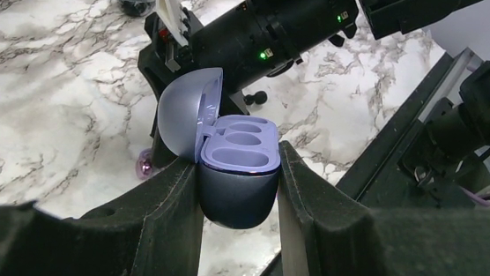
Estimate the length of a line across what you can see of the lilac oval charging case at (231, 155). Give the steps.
True size ≈ 5.4 cm
Edges: (186, 74), (266, 216)
Apparent size = √((266 - 186)² + (216 - 74)²) = 163 px
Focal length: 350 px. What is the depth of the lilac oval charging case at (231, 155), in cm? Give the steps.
Depth = focal length · true size / apparent size = 350 · 5.4 / 163 = 11.6 cm
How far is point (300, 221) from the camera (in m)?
0.072
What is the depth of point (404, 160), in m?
0.449
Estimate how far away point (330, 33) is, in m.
0.240
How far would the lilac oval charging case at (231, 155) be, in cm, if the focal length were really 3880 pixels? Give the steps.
Depth = focal length · true size / apparent size = 3880 · 5.4 / 163 = 128.5 cm
